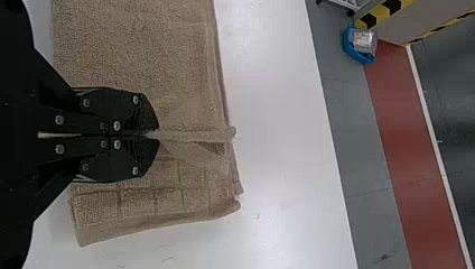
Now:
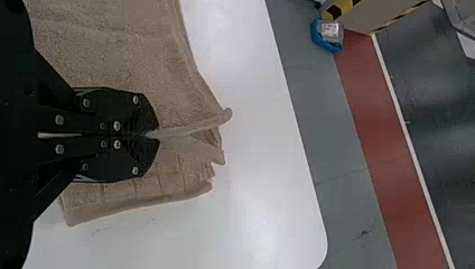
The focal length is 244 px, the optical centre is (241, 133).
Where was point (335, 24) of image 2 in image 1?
[369, 33]
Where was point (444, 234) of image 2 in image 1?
out of view
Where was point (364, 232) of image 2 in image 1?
[385, 256]
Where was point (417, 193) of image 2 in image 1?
[445, 219]
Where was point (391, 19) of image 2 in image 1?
[430, 31]
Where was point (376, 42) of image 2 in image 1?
[411, 54]
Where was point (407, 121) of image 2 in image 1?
[439, 140]
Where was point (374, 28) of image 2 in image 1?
[410, 39]
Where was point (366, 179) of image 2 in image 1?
[391, 199]
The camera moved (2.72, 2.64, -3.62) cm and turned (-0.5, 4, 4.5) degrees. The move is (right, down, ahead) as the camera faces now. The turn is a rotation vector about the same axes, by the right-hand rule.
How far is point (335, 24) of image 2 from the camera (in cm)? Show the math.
Same point in image 1: (369, 33)
Lens distortion: small
With the camera's turn undone = (369, 33) rotated by (0.5, -4, -4.5) degrees = (340, 25)
Shift in x = 340 − 335 = 5 px, too small to triangulate
Depth ≈ 197.9 cm
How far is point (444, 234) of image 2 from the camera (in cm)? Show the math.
Same point in image 1: out of view, so can't triangulate
Depth ≈ 234.9 cm
